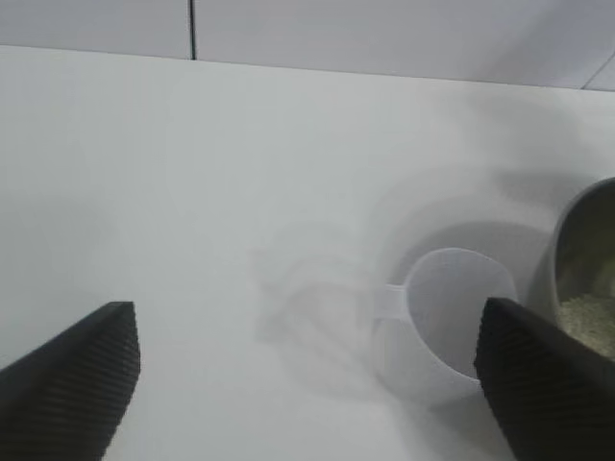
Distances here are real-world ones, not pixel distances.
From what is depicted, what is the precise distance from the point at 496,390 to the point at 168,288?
244mm

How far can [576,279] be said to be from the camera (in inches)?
13.72

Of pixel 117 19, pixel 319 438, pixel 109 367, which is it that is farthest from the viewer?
pixel 117 19

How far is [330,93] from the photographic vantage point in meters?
0.435

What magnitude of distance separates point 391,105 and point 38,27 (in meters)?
0.293

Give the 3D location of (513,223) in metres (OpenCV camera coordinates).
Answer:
(0.154, 0.004, 0.384)

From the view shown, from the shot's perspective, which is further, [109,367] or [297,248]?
[297,248]

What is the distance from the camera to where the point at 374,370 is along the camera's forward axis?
309 millimetres

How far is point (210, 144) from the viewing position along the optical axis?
0.382 meters

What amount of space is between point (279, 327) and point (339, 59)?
0.256 meters

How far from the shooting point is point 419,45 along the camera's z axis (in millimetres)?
445

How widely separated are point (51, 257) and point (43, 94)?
14.1 centimetres

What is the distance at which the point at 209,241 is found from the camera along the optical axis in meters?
0.340

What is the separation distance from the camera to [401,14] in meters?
0.414

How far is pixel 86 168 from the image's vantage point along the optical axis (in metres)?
0.353

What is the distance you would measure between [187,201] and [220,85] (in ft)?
0.385

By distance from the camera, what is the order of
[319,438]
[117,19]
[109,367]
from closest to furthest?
1. [109,367]
2. [319,438]
3. [117,19]

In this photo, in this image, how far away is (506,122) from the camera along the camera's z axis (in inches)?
17.91

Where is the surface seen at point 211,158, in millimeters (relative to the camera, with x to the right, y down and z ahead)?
(-77, -45, 376)

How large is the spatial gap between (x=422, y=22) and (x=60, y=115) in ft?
0.981

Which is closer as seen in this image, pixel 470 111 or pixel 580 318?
pixel 580 318

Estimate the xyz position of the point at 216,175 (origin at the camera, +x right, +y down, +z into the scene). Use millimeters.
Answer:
(-72, -32, 369)

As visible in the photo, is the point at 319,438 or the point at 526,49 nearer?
the point at 319,438
